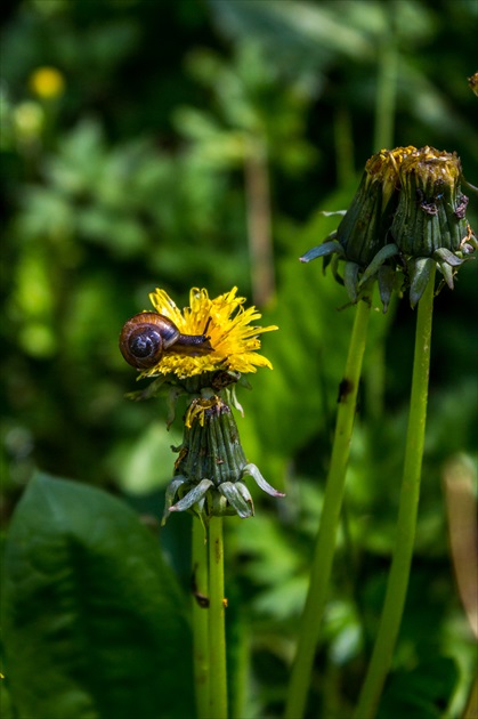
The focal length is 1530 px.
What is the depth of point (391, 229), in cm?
35.8
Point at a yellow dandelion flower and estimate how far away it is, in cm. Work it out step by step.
Location: (213, 332)
Edges: (122, 334), (276, 329)
Size in pixels = sqrt((276 - 122)^2 + (334 - 329)^2) = 154 px
Physical size: about 3.7 cm
Distance = focal length * physical size / size in pixels = 1530 * 3.7 / 154 = 36.8 cm
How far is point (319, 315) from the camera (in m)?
0.533
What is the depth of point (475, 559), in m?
0.431
